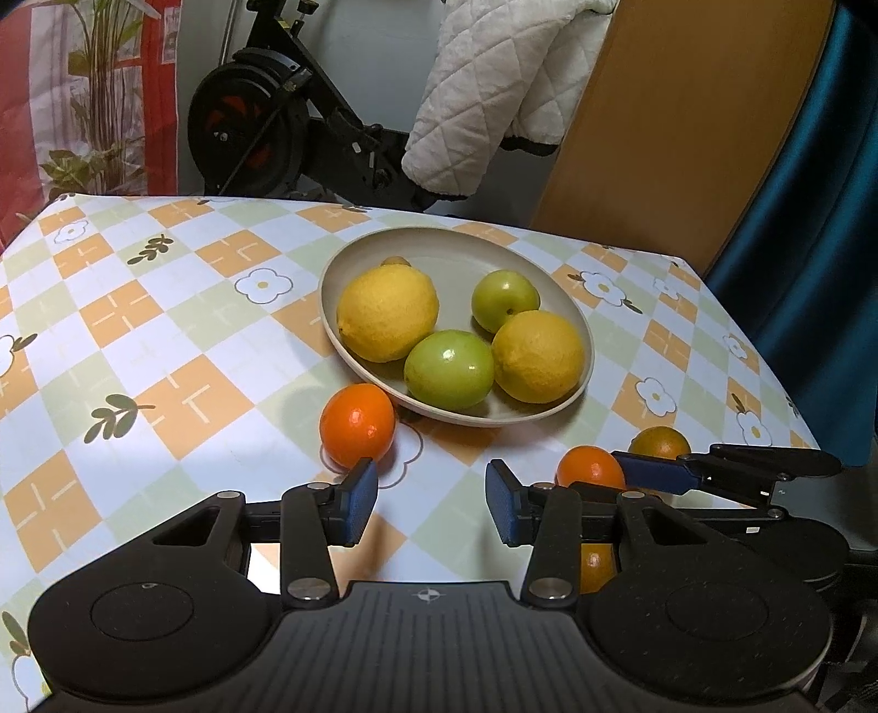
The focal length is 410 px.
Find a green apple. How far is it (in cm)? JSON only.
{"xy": [449, 369], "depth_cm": 21.4}
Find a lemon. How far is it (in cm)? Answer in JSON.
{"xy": [388, 307], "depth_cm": 21.8}
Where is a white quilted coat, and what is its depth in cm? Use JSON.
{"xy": [513, 65], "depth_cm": 54.3}
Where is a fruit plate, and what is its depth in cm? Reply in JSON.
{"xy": [455, 261], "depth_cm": 34.1}
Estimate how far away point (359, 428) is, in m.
0.190
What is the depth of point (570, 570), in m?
0.065
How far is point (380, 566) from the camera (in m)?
0.177
